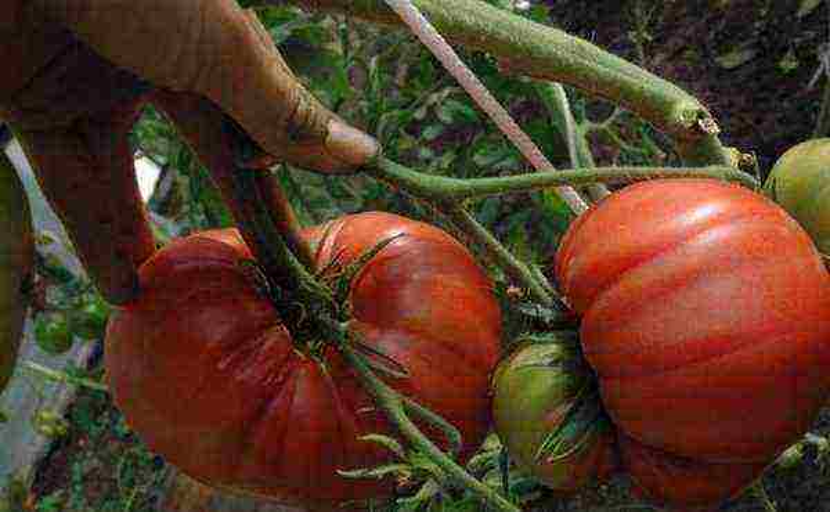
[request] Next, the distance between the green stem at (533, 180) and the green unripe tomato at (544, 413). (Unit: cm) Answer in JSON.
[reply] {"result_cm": 8.2}
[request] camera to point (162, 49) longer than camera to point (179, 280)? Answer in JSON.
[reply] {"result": false}
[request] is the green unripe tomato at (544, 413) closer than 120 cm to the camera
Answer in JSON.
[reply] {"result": true}
